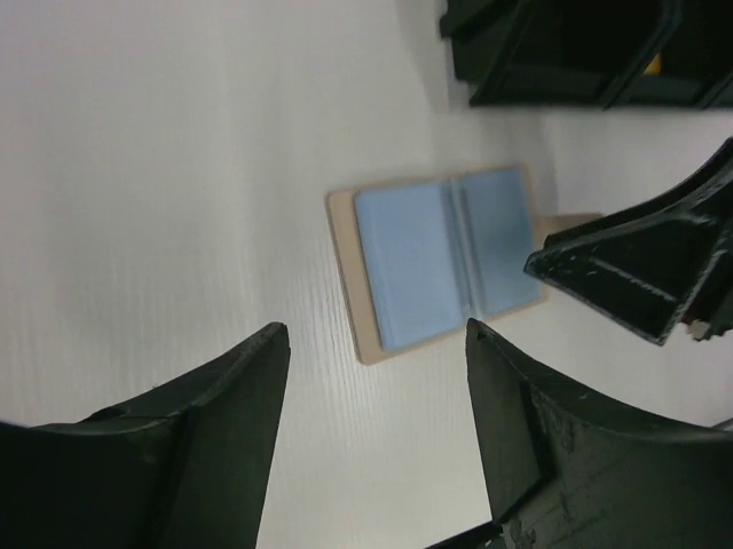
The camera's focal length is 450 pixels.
Prompt: checking depth order, the spot at (220, 391) or the spot at (448, 225) nearer the camera?
Response: The spot at (220, 391).

Prompt: Estimate the camera's range to the spot at (252, 198).
Response: It's 23.9 centimetres away.

Prompt: How far into the scene is the spot at (486, 164), counting from the camera?
Response: 30.8 centimetres, roughly.

Prompt: For this image, determine the depth of the spot at (269, 236).
Response: Around 24.3 centimetres.

